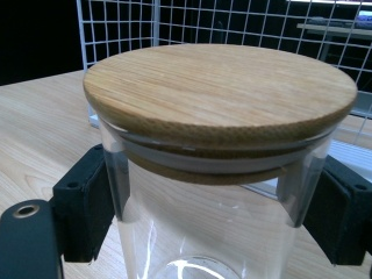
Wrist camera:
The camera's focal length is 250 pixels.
Depth to point x=98, y=193, please.
(a) 7 cm
(b) 5 cm
(a) 7 cm

Depth to point x=15, y=46, please.
(a) 51 cm
(b) 104 cm
(b) 104 cm

Depth to point x=370, y=168, please.
(a) 15 cm
(b) 112 cm
(c) 29 cm
(d) 57 cm
(c) 29 cm

Depth to point x=339, y=214, please.
(a) 10 cm
(b) 7 cm
(b) 7 cm

Depth to point x=28, y=194, please.
(a) 107 cm
(b) 50 cm
(c) 23 cm
(d) 11 cm
(c) 23 cm

Depth to point x=21, y=150, please.
(a) 114 cm
(b) 46 cm
(c) 73 cm
(d) 30 cm
(d) 30 cm

Let me know the depth of point x=342, y=234.
(a) 32 cm
(b) 3 cm
(c) 15 cm
(d) 7 cm
(d) 7 cm

Any idea how far point x=28, y=194 is from point x=339, y=214?
(a) 25 cm
(b) 16 cm
(a) 25 cm

